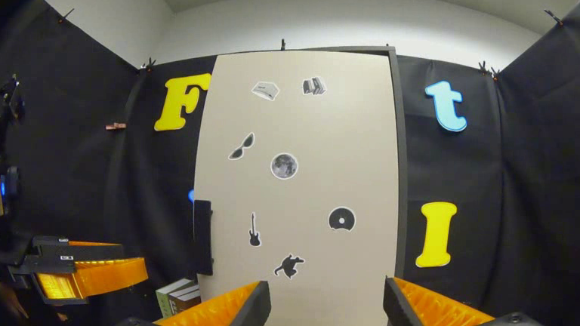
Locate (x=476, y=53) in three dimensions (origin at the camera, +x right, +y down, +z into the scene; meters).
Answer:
(1.036, -0.745, 0.944)

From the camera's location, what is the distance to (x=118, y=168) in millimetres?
997

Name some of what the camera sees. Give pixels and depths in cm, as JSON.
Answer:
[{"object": "black vertical handle", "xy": [202, 237], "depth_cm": 39.5}]

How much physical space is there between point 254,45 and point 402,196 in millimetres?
1243

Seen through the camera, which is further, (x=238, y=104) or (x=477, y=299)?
(x=477, y=299)

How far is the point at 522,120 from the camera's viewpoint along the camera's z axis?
0.653 meters

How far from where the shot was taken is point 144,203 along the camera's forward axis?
3.155 feet

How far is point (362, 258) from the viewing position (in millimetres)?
355

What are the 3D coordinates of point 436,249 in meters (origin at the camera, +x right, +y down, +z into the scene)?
(0.566, 0.387, 0.766)

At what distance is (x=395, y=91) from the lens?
1.342 ft

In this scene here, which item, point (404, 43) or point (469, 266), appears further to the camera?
point (404, 43)

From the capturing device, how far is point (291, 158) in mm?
408

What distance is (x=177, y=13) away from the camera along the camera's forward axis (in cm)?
147.9

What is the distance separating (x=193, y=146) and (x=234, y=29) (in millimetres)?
913

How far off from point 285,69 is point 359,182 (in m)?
0.284

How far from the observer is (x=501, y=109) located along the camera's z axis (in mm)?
801

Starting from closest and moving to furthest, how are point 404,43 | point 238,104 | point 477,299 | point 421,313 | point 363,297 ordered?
point 421,313 < point 363,297 < point 238,104 < point 477,299 < point 404,43

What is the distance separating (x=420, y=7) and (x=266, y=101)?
1.479 meters
